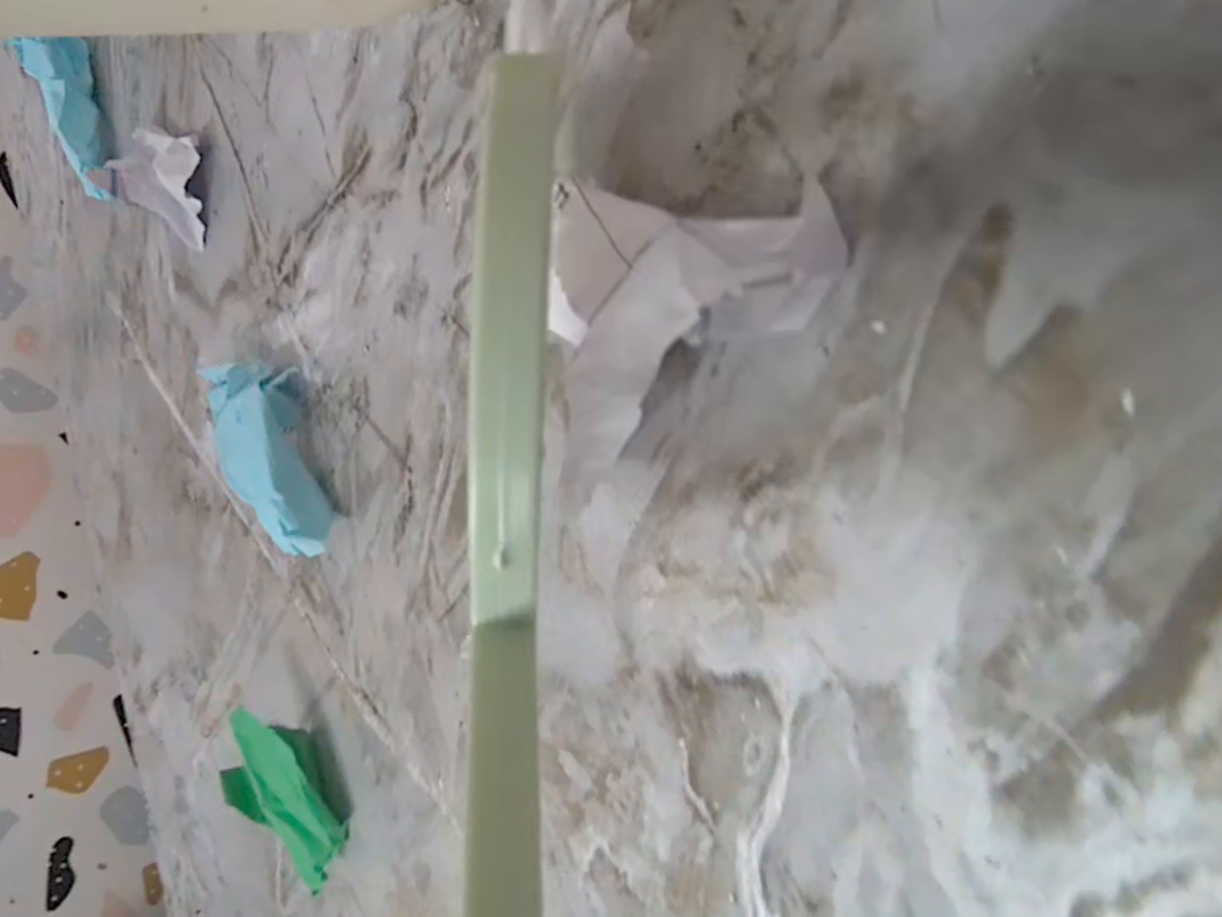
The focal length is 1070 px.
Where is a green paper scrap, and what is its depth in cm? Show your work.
Position in the image: (274, 788)
Endpoints: (232, 733), (341, 844)
Apparent span = sqrt((341 - 232)^2 + (844 - 733)^2) = 156 px
Real span ≈ 5.6 cm
Distance = focal length * real span / apparent span = 1070 * 5.6 / 156 = 38.4 cm
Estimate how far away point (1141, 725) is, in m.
0.15
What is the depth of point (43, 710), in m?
0.72
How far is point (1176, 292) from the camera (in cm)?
13.8
